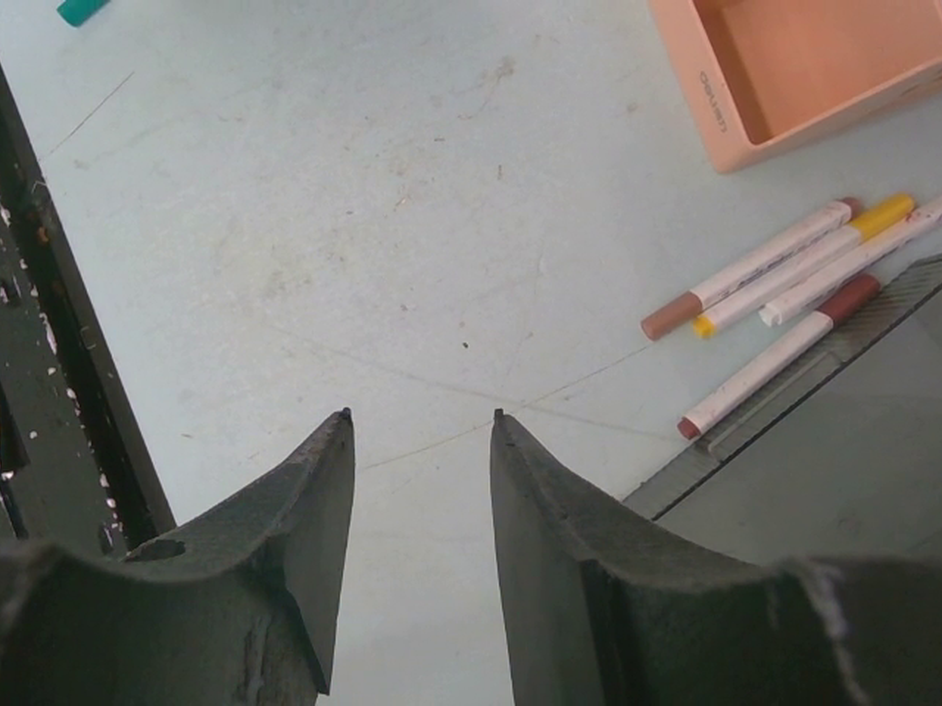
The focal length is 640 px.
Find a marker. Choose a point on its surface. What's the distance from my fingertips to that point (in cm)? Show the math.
Where the fingertips would meet: pixel (420, 425), depth ≈ 14.9 cm
Marker: pixel (836, 214), depth ≈ 31.8 cm
Ahead = object depth − fingertip depth = 31.8 − 14.9 = 16.9 cm
Right of the fingertips ≈ 20.9 cm
Down from the fingertips ≈ -8.8 cm
Total distance = √(ahead² + right² + down²) = √(16.9² + 20.9² + (-8.8)²) = 28.3 cm
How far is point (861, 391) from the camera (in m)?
0.326
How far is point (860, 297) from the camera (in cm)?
31.8
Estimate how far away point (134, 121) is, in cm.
36.1
